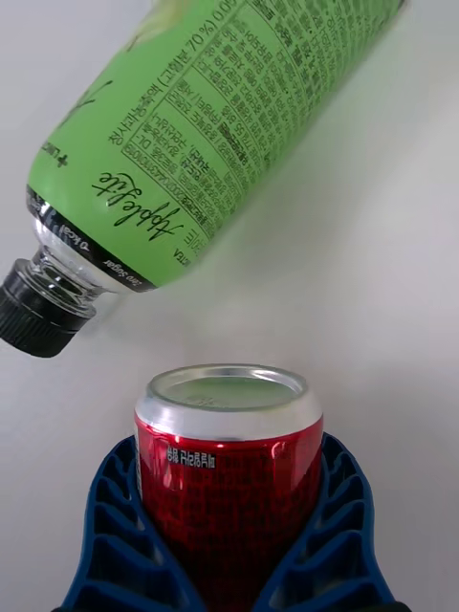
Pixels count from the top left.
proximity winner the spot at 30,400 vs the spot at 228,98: spot at 228,98
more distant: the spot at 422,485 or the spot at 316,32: spot at 422,485
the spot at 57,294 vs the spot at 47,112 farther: spot at 47,112
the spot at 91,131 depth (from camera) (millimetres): 107
